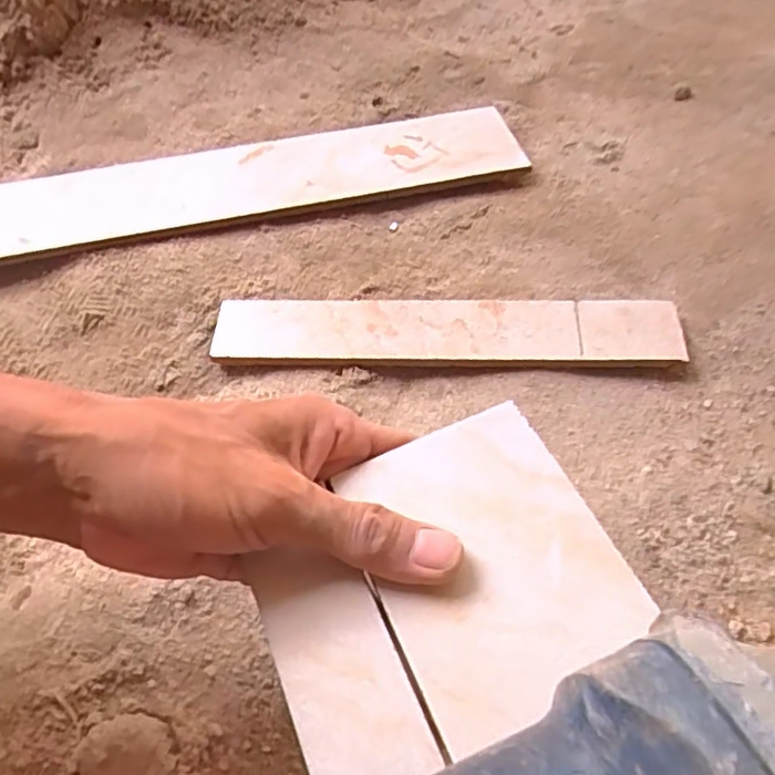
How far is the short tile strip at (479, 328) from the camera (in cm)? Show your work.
Opposite edges: (214, 331), (683, 331)
Actual span ≈ 28.5 cm
Apparent span = 683 − 214 = 469 px
Focal length ≈ 640 px
Distance = focal length × actual span ÷ apparent span = 640 × 28.5 ÷ 469 = 38.9 cm
